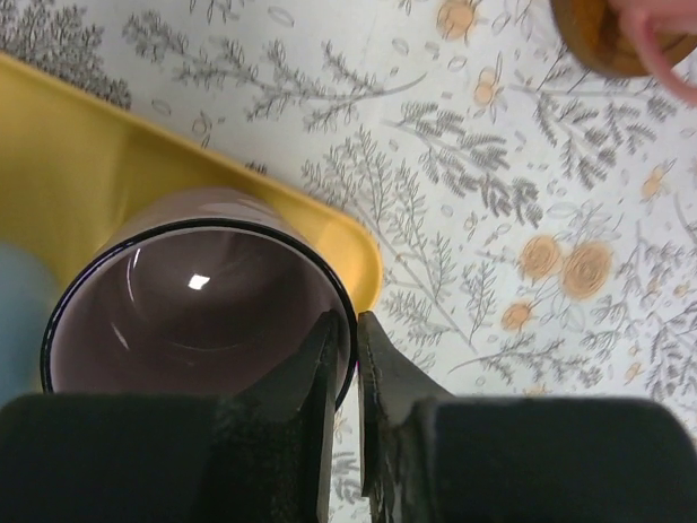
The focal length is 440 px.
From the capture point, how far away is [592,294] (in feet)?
0.952

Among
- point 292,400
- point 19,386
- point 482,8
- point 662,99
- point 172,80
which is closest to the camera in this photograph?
point 292,400

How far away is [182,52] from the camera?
0.591 feet

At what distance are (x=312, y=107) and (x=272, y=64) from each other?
0.96 inches

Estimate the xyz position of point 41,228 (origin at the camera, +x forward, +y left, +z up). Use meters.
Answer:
(0.182, 0.127, 0.014)

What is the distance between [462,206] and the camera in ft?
0.790

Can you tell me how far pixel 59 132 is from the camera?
0.173 m

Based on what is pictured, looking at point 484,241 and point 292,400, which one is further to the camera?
point 484,241

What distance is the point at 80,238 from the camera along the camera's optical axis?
18.7 cm

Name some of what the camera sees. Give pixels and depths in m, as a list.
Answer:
- purple-grey cup (199, 307): 0.188 m

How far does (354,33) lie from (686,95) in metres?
0.139

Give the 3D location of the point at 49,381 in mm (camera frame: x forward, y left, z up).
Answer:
(121, 83, -33)

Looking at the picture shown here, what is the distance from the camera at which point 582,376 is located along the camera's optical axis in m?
0.312

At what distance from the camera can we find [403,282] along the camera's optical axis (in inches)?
9.61

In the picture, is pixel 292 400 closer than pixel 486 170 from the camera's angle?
Yes

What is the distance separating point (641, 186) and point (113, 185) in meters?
0.297

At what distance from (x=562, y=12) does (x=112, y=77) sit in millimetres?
210

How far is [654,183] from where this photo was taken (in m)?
0.277
